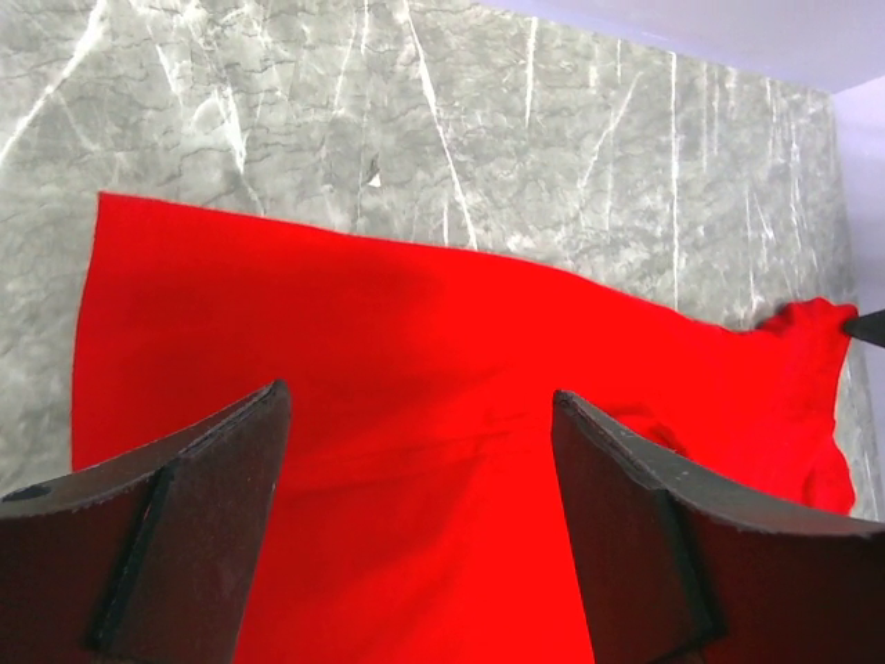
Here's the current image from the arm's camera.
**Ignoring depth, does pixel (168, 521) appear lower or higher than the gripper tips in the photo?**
lower

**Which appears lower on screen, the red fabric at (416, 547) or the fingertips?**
the red fabric at (416, 547)

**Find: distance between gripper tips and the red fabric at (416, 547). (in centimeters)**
11.7

